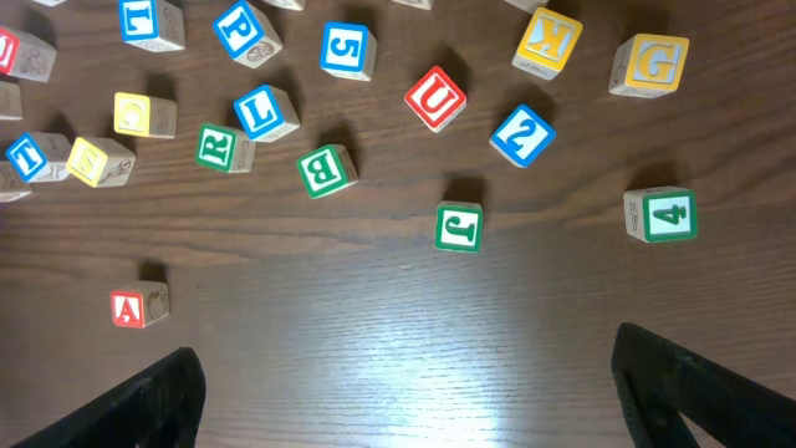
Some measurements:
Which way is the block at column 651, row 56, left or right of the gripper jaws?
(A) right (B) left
A
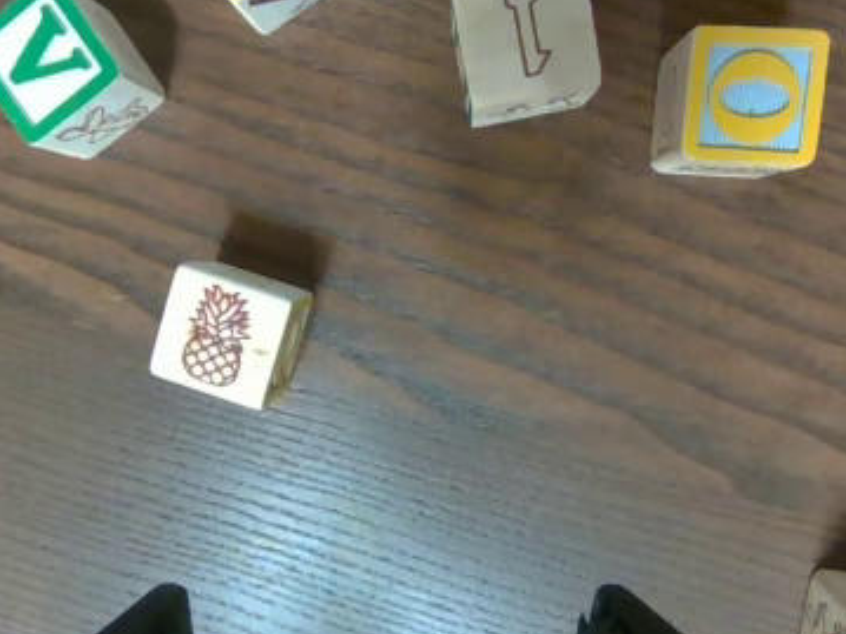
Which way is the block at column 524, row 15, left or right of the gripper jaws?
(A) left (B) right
B
